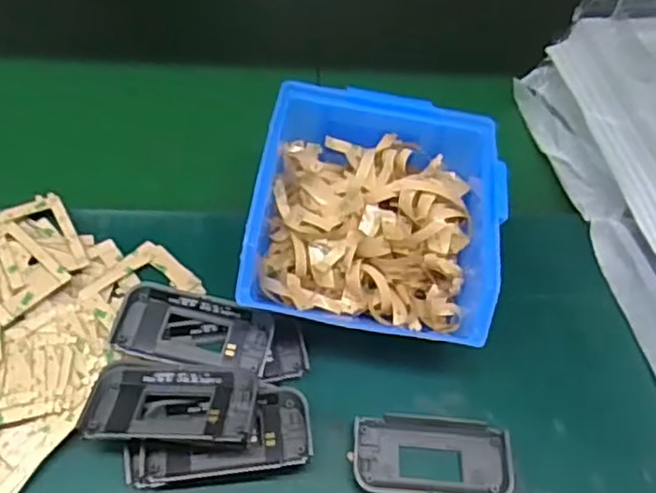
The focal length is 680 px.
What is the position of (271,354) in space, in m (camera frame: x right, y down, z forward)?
(-0.029, 0.055, 0.347)

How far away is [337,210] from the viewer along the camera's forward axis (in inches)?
14.47

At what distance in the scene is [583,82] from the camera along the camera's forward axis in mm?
431

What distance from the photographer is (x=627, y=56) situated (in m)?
0.42

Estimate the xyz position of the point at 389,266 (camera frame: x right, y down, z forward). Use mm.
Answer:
(33, 11, 365)

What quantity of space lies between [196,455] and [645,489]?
0.22m

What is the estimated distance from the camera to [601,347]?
0.38 meters

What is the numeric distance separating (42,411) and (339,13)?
2.236ft

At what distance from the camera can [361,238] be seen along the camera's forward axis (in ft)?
1.18

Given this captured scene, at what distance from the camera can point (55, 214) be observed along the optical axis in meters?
0.37

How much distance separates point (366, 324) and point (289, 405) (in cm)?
5.4

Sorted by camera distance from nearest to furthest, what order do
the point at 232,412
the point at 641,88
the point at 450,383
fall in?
1. the point at 232,412
2. the point at 450,383
3. the point at 641,88

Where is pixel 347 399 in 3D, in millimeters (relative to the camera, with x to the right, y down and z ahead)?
(10, 77, 342)

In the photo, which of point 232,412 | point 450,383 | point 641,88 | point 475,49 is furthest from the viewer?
point 475,49

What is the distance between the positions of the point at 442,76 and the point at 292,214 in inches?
22.94

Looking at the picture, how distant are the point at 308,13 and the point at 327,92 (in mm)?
528

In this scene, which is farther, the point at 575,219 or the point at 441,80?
the point at 441,80

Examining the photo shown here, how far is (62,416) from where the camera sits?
311 mm

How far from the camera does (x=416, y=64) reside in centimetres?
88.6

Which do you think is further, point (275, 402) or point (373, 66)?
point (373, 66)

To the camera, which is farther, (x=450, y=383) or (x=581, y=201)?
(x=581, y=201)

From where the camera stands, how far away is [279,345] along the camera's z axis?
13.82 inches

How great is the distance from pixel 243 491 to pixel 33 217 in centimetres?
18.5
